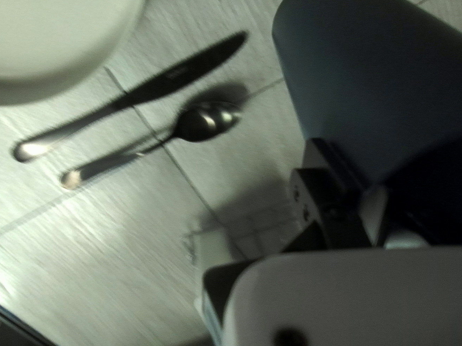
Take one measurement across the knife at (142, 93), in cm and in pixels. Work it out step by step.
Physical size ≈ 24.1 cm
Edge pixels: (15, 158), (243, 43)
Apparent size = √((243 − 15)² + (158 − 43)²) = 255 px
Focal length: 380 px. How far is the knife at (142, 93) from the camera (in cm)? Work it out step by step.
Distance = focal length × physical size ÷ apparent size = 380 × 24.1 ÷ 255 = 35.9 cm
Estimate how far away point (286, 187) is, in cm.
40.2
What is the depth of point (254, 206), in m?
0.414
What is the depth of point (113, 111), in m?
0.347
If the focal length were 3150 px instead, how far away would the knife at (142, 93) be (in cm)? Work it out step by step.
Distance = focal length × physical size ÷ apparent size = 3150 × 24.1 ÷ 255 = 297.7 cm
